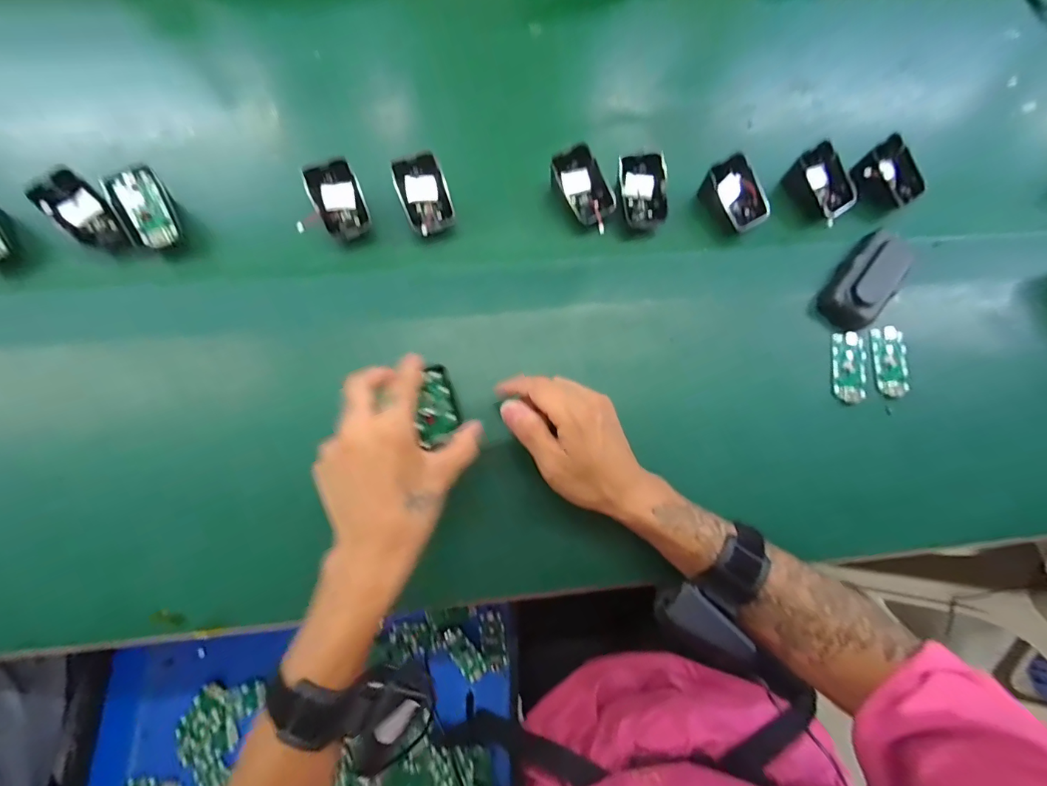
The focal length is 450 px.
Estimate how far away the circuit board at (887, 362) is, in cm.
41.9
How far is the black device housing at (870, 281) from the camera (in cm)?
42.3
